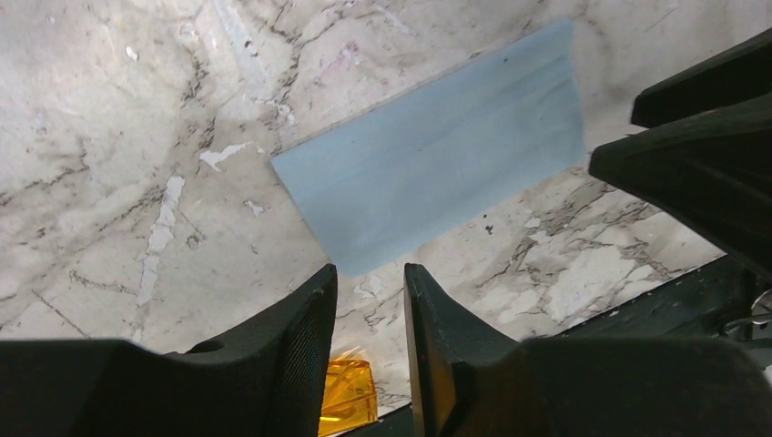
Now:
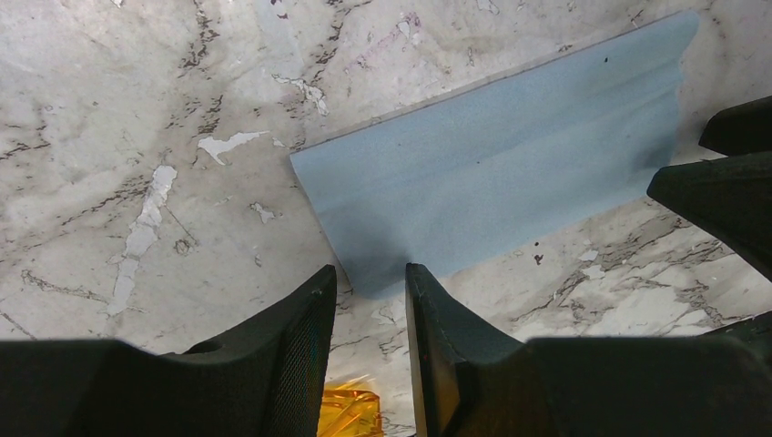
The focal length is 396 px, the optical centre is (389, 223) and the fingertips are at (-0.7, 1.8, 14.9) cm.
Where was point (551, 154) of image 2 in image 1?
[480, 138]
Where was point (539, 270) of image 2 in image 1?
[492, 239]
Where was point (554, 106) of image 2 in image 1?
[475, 99]
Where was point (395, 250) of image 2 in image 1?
[366, 230]
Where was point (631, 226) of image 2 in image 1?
[564, 193]
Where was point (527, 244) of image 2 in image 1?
[477, 217]
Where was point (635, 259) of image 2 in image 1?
[575, 223]
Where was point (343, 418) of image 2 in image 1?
[338, 384]
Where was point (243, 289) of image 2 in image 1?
[244, 275]
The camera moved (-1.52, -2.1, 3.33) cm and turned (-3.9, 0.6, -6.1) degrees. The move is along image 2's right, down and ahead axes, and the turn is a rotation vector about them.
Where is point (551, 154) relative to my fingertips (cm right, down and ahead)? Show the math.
In image 1: (480, 138)
Lens distortion: small
With the camera's turn undone = (480, 138) rotated by (3.9, -0.6, 6.1) degrees = (487, 120)
Disparity in x = 487 - 551 = -64 px
Pixels from centre = 487 - 389 = 98 px
Depth = (focal length * move right - pixels from centre * move ahead) / disparity = (396 * (-1.52) - 98 * 3.33) / (-64) = (-601.92 - 326.34) / (-64) = -928.26 / (-64) = 14.5 cm
Right of the camera = (x - centre x) * depth / focal length = (551 - 389) * 14.5 / 396 = 5.9 cm
Down from the camera = (y - centre y) * depth / focal length = (154 - 223) * 14.5 / 396 = -2.5 cm
From the fingertips = (right, down, depth) - fingertips = (5.9, -2.5, 14.5) - (-0.7, 1.8, 14.9) = (6.6, -4.3, -0.4) cm
Between the fingers? no
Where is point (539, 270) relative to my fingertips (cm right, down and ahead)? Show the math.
In image 1: (492, 239)
Lens distortion: small
With the camera's turn undone = (492, 239) rotated by (3.9, -0.6, 6.1) degrees = (487, 223)
Disparity in x = 487 - 539 = -52 px
Pixels from centre = 487 - 389 = 98 px
Depth = (focal length * move right - pixels from centre * move ahead) / disparity = (396 * (-1.52) - 98 * 3.33) / (-52) = (-601.92 - 326.34) / (-52) = -928.26 / (-52) = 17.9 cm
Right of the camera = (x - centre x) * depth / focal length = (539 - 389) * 17.9 / 396 = 6.8 cm
Down from the camera = (y - centre y) * depth / focal length = (270 - 223) * 17.9 / 396 = 2.1 cm
From the fingertips = (right, down, depth) - fingertips = (6.8, 2.1, 17.9) - (-0.7, 1.8, 14.9) = (7.5, 0.3, 3.0) cm
Between the fingers? no
